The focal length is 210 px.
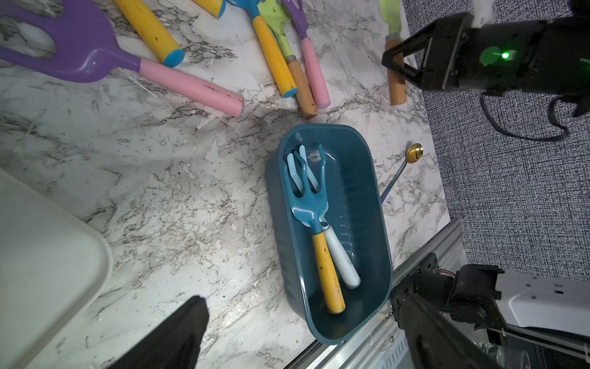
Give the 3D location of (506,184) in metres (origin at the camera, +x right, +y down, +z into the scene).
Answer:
(0.534, -0.009, 0.535)

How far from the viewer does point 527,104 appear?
1.573 ft

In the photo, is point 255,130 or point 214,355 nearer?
point 214,355

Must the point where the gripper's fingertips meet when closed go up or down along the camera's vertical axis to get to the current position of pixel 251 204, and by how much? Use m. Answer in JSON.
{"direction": "up", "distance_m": 0.031}

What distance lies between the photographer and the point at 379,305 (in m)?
0.280

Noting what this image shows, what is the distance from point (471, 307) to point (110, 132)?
51.9 cm

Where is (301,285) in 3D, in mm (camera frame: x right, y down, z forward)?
(0, 95, 214)

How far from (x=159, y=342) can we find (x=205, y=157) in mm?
198

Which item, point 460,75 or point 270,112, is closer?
point 460,75

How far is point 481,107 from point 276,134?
1.889 feet

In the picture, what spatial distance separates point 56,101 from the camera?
174 mm

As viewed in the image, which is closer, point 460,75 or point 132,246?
point 132,246

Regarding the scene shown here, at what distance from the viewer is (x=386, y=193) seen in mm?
425

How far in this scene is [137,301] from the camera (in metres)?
0.187

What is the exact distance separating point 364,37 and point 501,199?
20.77 inches

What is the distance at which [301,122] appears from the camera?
32.2 cm

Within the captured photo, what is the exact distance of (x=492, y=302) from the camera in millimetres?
311

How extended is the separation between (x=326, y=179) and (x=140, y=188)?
237 millimetres

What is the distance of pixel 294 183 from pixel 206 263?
13.8 centimetres

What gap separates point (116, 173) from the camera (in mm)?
189

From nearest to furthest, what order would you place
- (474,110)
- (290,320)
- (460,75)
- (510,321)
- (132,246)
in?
(132,246)
(460,75)
(290,320)
(510,321)
(474,110)

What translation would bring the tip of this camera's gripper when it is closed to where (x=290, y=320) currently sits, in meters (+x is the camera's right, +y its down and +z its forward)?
(-0.015, 0.113, 0.176)

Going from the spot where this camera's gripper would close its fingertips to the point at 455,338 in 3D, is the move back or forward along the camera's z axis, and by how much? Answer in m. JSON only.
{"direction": "back", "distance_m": 0.035}

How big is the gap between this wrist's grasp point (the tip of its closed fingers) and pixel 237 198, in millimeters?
177

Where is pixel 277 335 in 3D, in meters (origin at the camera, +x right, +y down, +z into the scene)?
(-0.030, 0.174, 0.258)

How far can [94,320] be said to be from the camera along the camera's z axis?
17.0 centimetres

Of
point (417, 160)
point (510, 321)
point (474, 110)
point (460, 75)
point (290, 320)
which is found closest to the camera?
point (460, 75)
